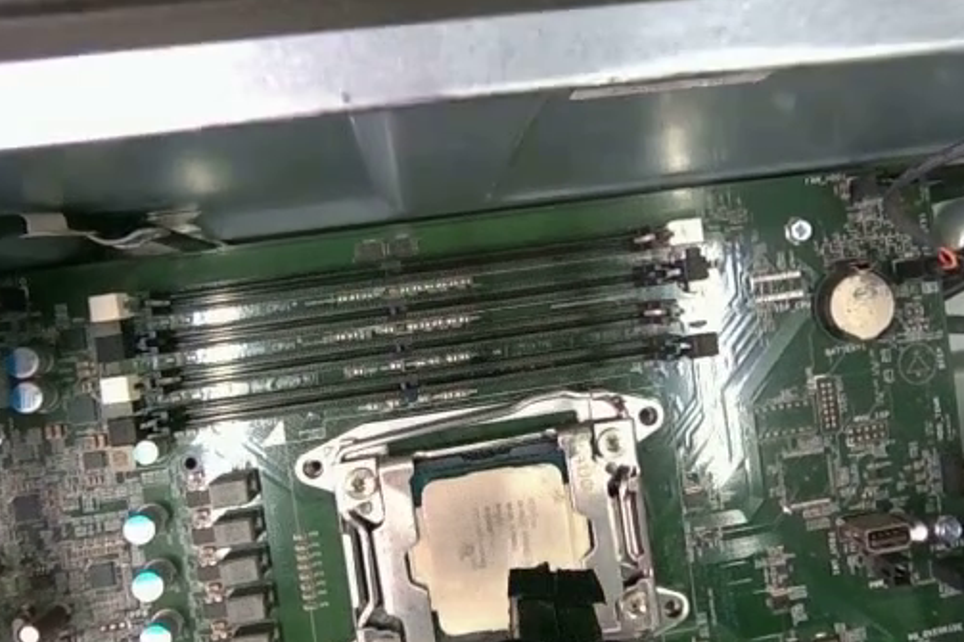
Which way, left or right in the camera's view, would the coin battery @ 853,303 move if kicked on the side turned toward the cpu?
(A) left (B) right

B

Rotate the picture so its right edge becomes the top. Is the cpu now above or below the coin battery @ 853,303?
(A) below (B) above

A

